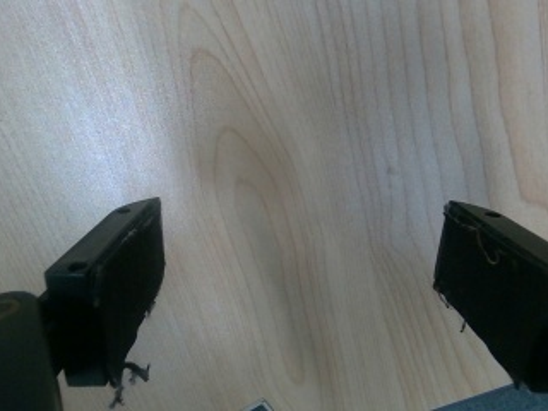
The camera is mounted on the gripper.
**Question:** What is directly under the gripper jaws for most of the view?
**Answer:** A wood-grain surface

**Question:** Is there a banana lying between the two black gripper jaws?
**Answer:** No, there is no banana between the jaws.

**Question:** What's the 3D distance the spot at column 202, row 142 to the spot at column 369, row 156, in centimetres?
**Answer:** Roughly 6.8 cm.

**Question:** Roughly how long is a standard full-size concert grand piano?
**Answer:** About 2.7 metres (9 feet)

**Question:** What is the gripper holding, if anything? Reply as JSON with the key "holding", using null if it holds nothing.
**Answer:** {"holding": null}

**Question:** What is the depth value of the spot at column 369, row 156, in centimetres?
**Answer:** Roughly 15.5 cm.

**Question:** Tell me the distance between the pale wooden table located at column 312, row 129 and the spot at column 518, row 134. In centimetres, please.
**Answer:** Roughly 9.0 cm.

